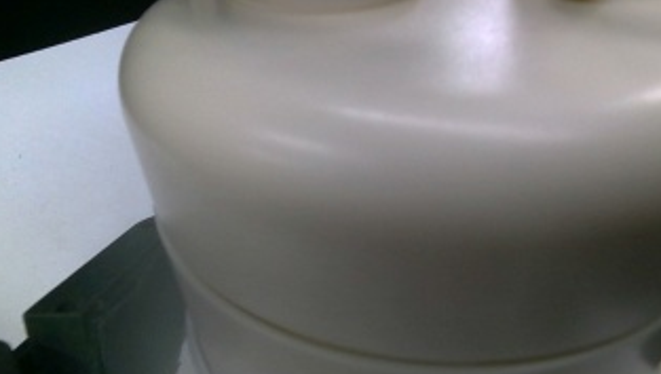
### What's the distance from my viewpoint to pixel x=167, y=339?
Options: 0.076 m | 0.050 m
0.076 m

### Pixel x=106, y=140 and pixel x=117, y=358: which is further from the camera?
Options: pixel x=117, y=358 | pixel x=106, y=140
pixel x=106, y=140

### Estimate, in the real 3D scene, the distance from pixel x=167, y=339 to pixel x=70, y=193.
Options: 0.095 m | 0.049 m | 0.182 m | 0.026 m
0.182 m

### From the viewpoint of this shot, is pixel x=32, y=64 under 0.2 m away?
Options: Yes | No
No

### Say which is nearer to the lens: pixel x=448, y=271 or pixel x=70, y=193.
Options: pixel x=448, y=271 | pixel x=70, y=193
pixel x=448, y=271

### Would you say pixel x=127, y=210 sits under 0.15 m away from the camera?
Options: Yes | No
No

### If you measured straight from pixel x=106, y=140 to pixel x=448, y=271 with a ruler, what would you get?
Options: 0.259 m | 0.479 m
0.259 m

